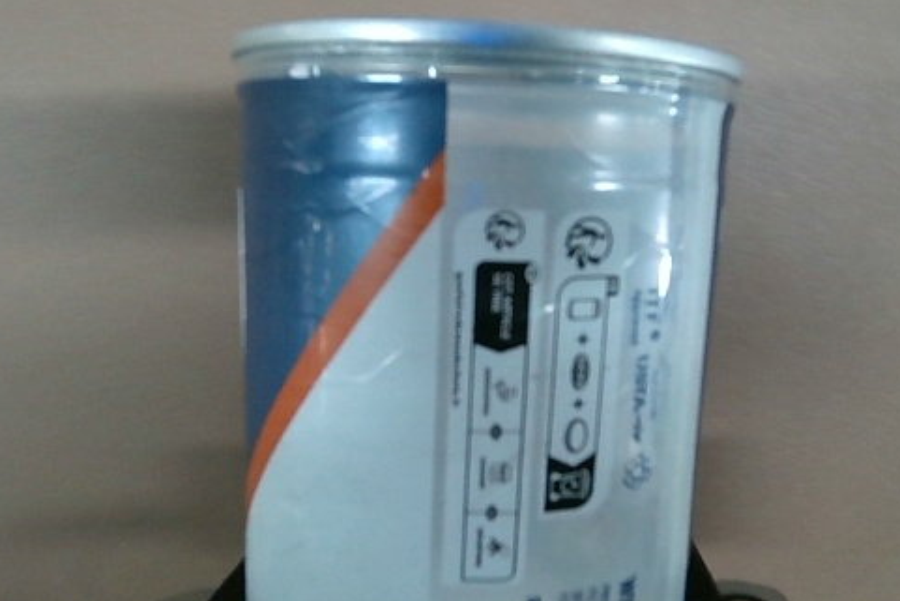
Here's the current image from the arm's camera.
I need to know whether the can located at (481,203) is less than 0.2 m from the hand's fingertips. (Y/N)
Y
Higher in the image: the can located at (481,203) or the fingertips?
the can located at (481,203)
